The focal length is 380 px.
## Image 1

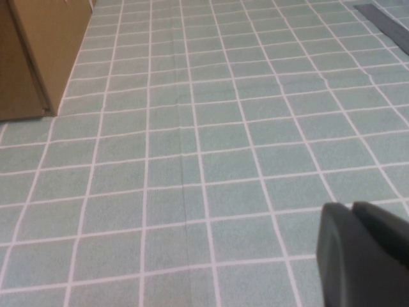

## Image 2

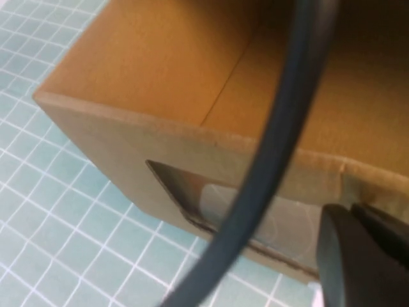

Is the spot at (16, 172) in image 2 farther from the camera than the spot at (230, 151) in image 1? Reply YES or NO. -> YES.
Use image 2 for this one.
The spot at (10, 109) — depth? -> 465 millimetres.
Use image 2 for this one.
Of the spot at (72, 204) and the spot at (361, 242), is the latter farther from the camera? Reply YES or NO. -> NO.
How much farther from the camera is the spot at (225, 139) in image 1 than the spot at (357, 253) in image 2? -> 248 millimetres.
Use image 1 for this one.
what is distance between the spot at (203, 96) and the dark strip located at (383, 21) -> 285 millimetres.
